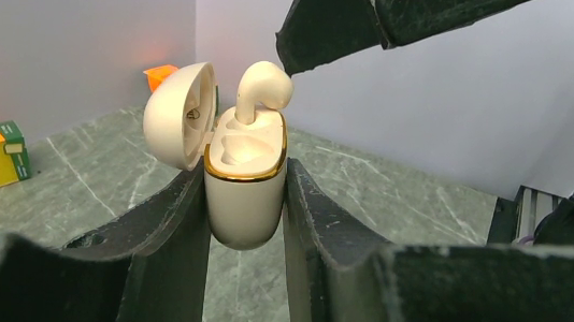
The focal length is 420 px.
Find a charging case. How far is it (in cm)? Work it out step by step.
Pixel: (243, 156)
Opposite edges: (173, 74), (279, 216)
Span in pixels = √((279 − 173)² + (216 − 74)²) = 177 px
True span ≈ 5.1 cm
Distance from the camera = focal length × true span ÷ span in pixels = 420 × 5.1 ÷ 177 = 12.1 cm
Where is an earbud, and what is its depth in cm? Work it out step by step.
Pixel: (264, 84)
Opposite edges: (236, 102), (288, 76)
Span in pixels = √((288 − 236)² + (102 − 76)²) = 58 px
True span ≈ 1.8 cm
Distance from the camera = focal length × true span ÷ span in pixels = 420 × 1.8 ÷ 58 = 13.0 cm
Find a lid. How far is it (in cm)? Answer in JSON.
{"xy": [181, 107], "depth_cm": 11.0}
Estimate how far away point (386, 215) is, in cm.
61.3
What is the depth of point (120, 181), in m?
0.643
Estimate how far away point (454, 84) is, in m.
0.699
